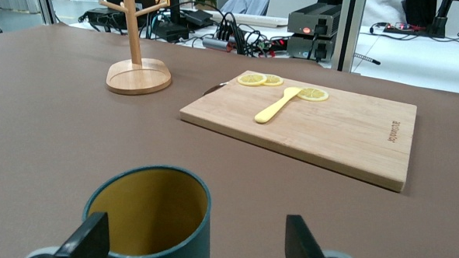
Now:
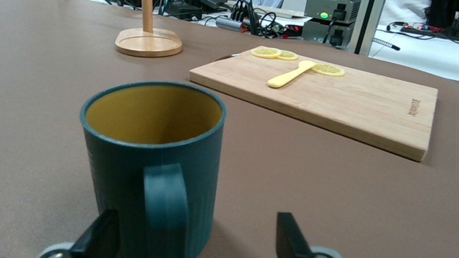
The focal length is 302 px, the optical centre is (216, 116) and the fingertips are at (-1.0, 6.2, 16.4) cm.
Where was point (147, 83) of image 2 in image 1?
[138, 168]
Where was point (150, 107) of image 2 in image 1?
[143, 189]
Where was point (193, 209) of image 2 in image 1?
out of view
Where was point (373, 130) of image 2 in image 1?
[355, 163]
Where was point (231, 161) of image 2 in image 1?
[225, 210]
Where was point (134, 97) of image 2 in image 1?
[128, 183]
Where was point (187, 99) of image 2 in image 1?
[176, 181]
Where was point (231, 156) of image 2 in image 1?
[224, 205]
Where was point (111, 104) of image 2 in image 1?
[109, 195]
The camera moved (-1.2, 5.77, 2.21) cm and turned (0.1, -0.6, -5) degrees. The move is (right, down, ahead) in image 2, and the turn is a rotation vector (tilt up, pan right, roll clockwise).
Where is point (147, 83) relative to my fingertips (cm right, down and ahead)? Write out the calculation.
In image 1: (138, 168)
Lens distortion: small
Without the rotation = (138, 168) rotated by (-0.1, 0.6, 5) degrees = (137, 162)
Disparity in y = 162 − 83 = 79 px
Pixels from centre = 162 − 116 = 46 px
Depth = (focal length × move down − pixels from centre × move ahead) ÷ disparity = (302 × 5.77 − 46 × 2.21) ÷ 79 = (1742.54 − 101.66) ÷ 79 = 1640.88 ÷ 79 = 20.8 cm
Right of the camera = (x − centre x) × depth ÷ focal length = (147 − 216) × 20.8 ÷ 302 = -4.8 cm
Down from the camera = (y − centre y) × depth ÷ focal length = (83 − 116) × 20.8 ÷ 302 = -2.3 cm
From the fingertips = (right, down, depth) − fingertips = (-4.8, -2.3, 20.8) − (-1.0, 6.2, 16.4) = (-3.8, -8.5, 4.4) cm
Between the fingers? no
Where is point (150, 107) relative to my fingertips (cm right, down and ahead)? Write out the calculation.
In image 1: (143, 189)
Lens distortion: small
Without the rotation = (143, 189) rotated by (-0.1, 0.6, 5) degrees = (140, 183)
Disparity in y = 183 − 107 = 76 px
Pixels from centre = 183 − 116 = 67 px
Depth = (focal length × move down − pixels from centre × move ahead) ÷ disparity = (302 × 5.77 − 67 × 2.21) ÷ 76 = (1742.54 − 148.07) ÷ 76 = 1594.47 ÷ 76 = 21.0 cm
Right of the camera = (x − centre x) × depth ÷ focal length = (150 − 216) × 21.0 ÷ 302 = -4.6 cm
Down from the camera = (y − centre y) × depth ÷ focal length = (107 − 116) × 21.0 ÷ 302 = -0.6 cm
From the fingertips = (right, down, depth) − fingertips = (-4.6, -0.6, 21.0) − (-1.0, 6.2, 16.4) = (-3.6, -6.8, 4.6) cm
Between the fingers? no
